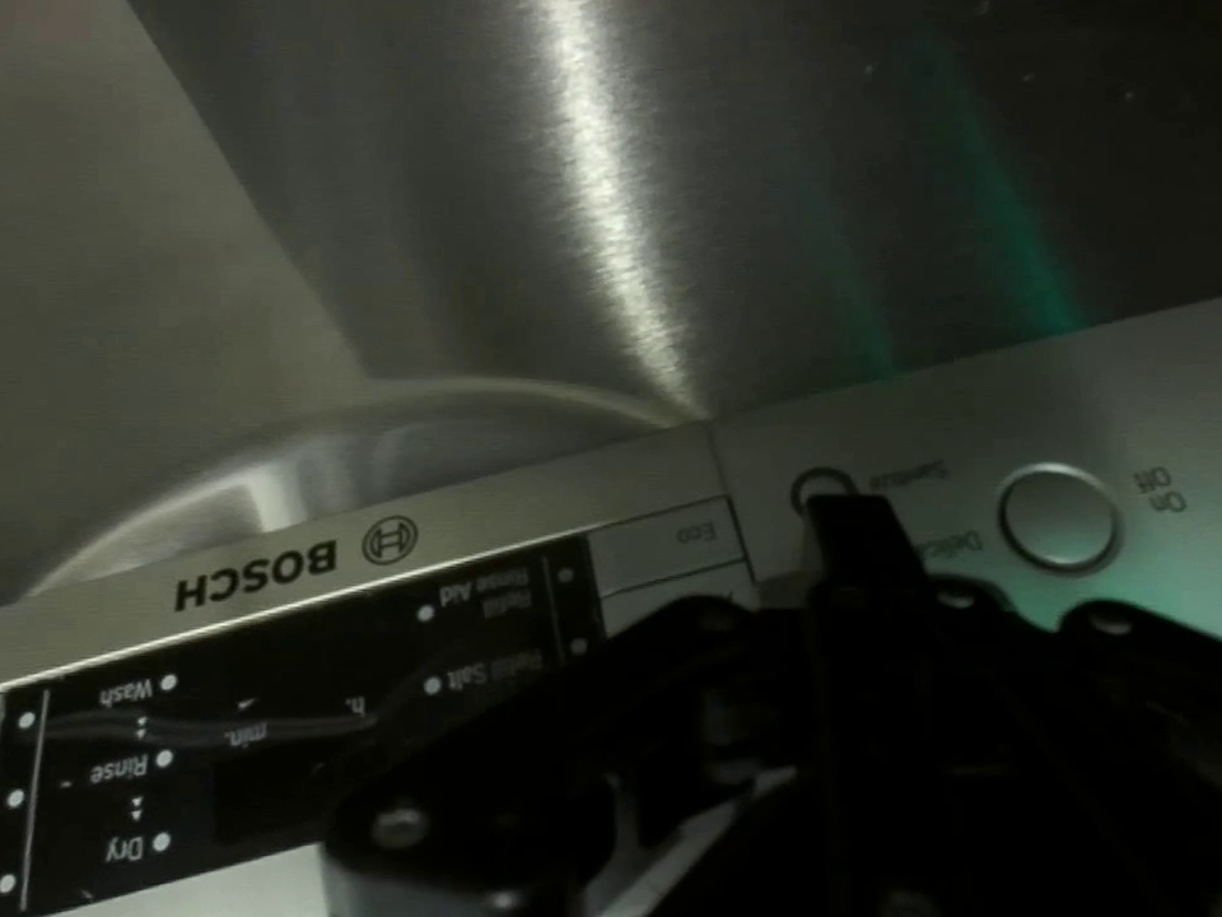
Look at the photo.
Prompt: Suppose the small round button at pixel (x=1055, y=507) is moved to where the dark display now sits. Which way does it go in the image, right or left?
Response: left

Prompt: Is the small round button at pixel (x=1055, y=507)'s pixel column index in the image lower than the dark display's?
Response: no

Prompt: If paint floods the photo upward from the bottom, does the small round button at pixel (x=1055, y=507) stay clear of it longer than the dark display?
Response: yes

